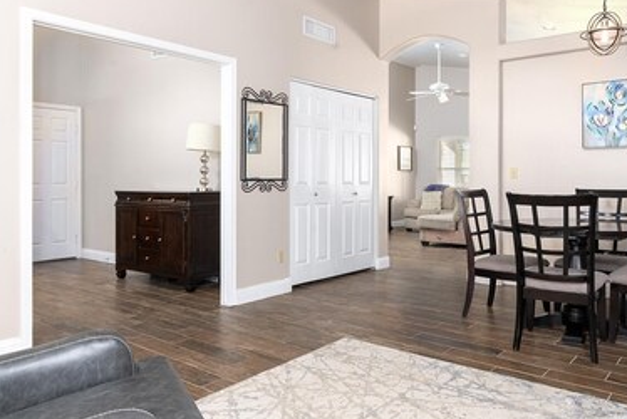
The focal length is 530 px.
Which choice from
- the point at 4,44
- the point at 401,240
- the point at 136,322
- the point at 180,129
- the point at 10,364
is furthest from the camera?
the point at 401,240

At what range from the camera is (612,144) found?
4.81 metres

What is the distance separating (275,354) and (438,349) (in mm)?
1036

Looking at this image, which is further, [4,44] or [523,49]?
[523,49]

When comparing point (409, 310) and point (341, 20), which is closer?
point (409, 310)

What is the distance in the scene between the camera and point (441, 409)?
2.57 metres

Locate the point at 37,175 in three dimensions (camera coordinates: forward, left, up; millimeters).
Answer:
(7027, 3501, 454)

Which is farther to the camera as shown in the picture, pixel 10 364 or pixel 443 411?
pixel 443 411

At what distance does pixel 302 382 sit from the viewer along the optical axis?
9.62ft

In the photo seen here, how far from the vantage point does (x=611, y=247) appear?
16.0 ft

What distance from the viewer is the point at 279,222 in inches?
200

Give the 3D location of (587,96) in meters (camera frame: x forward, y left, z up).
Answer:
(4.94, -2.65, 1.09)

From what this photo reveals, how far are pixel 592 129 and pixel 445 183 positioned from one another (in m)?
6.36

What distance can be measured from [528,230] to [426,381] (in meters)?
1.12

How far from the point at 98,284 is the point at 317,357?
3247mm

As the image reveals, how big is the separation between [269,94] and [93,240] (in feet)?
12.4

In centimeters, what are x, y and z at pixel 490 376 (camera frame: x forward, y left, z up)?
(295, -98, -92)

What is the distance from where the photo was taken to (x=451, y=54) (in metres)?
9.74

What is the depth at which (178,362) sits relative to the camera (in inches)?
129

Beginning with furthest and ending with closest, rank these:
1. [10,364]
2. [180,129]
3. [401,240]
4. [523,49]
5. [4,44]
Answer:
[401,240], [180,129], [523,49], [4,44], [10,364]

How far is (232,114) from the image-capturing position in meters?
4.57

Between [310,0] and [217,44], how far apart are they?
1.35 meters

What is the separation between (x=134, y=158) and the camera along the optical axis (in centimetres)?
693
